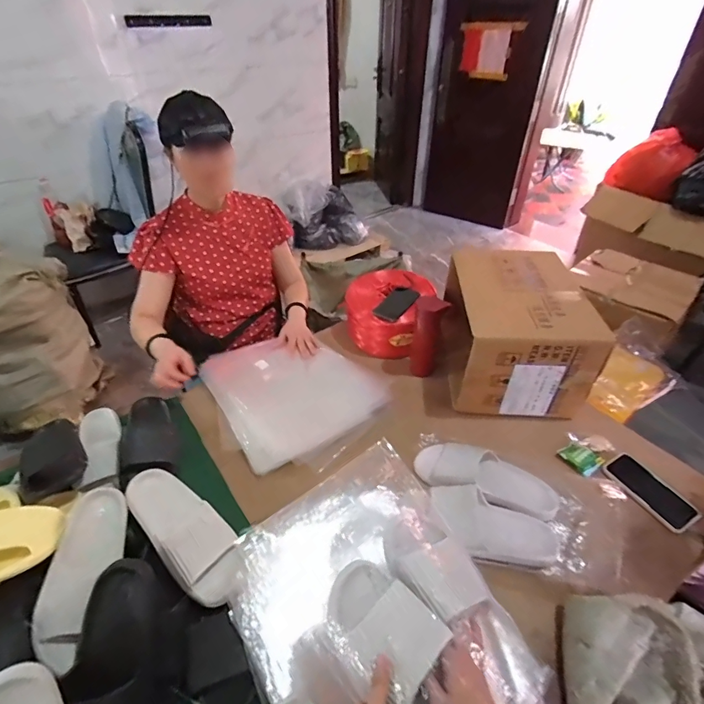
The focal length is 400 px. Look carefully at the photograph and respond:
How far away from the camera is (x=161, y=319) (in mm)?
1117

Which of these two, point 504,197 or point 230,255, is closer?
point 230,255

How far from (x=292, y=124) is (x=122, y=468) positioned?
218.2 cm

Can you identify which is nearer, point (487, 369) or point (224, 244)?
point (487, 369)

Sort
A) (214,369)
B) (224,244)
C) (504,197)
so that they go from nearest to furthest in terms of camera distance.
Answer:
(214,369) < (224,244) < (504,197)

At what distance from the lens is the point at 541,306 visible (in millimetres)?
867

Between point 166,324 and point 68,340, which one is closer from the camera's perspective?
point 166,324

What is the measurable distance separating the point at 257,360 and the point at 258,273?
0.291m

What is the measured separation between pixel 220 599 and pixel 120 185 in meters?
1.896

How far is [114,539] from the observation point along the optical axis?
65.1 cm

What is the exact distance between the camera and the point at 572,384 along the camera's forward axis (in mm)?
867

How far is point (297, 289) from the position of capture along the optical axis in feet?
4.321

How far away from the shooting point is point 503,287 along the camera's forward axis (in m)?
0.927

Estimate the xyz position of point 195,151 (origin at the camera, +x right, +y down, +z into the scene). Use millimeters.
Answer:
(-376, -482, 975)

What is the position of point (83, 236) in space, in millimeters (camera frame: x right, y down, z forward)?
(-1218, -526, 1838)

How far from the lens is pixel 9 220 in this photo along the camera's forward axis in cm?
182.4

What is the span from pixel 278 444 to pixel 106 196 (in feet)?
5.951

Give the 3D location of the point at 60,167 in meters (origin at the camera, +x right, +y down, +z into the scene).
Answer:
(-1.349, -0.853, 1.873)

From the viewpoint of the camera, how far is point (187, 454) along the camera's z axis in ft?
2.811

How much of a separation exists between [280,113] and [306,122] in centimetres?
15.2

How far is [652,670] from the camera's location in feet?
1.962

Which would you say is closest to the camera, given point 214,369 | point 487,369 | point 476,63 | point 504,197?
point 487,369

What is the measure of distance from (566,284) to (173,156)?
0.972 meters
